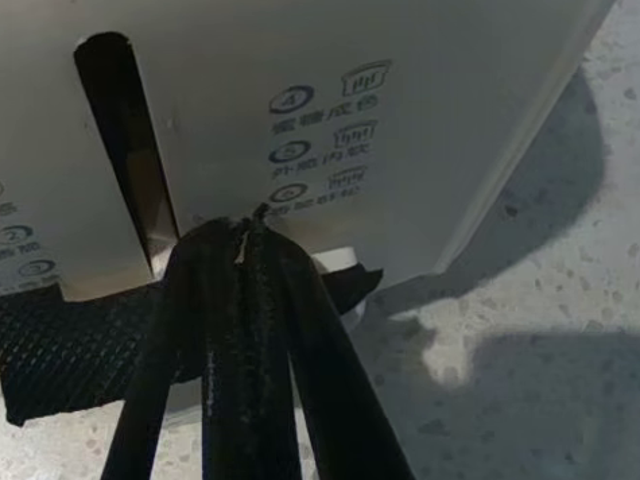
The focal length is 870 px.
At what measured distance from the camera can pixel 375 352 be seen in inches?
8.62

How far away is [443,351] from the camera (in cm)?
22.0

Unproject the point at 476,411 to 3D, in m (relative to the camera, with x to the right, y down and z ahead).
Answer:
(0.036, 0.041, 0.216)

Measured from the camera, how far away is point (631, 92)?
0.249 m

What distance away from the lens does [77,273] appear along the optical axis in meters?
0.129

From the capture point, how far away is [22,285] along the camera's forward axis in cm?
13.0

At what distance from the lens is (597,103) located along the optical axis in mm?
247

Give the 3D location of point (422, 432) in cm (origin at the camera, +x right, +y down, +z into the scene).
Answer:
(2.3, 4.6, 21.3)

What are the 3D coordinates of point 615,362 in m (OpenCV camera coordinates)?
(0.069, 0.030, 0.223)

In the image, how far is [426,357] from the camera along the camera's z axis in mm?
219

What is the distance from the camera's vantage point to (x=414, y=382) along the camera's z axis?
0.712 feet

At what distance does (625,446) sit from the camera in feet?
0.708
